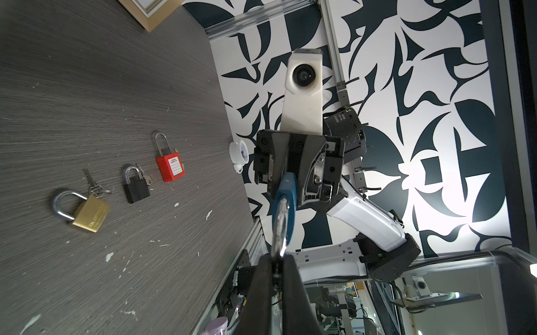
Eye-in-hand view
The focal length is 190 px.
Suppose another picture is butted against this photo's right edge. Is the black padlock at (136, 191) nearer that shared border than the opposite edge? no
To drag the red padlock at (172, 169) away from the centre of the photo, which way should it be pulled, right or left? left
Which half of the frame is the worse place to drop a tool that must not touch the red padlock at (172, 169), right or left? left
If the black padlock at (136, 191) were pushed directly away from the centre of the photo, which way would it move in the image, right or left? left
